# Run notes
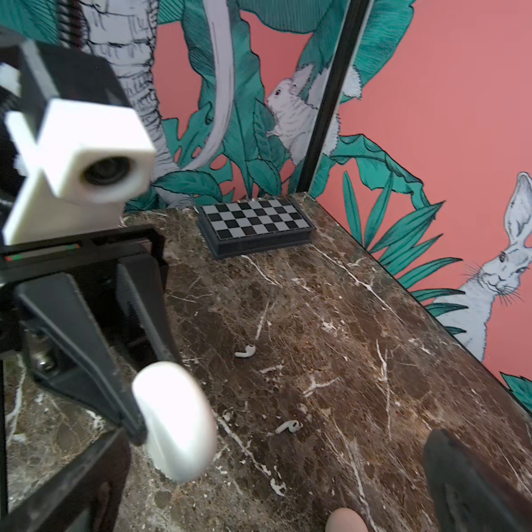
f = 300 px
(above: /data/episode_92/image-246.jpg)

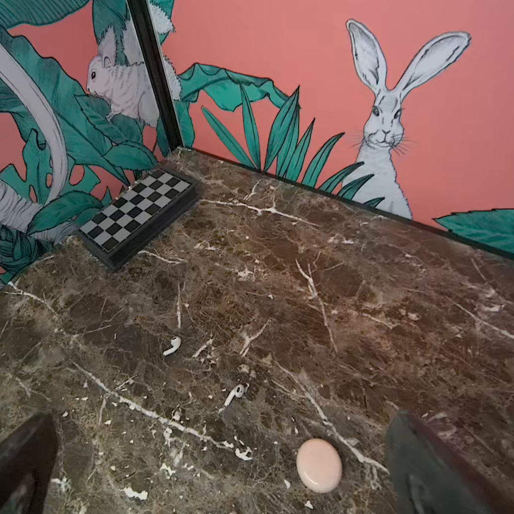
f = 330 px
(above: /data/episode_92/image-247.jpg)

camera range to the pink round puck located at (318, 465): 374 millimeters
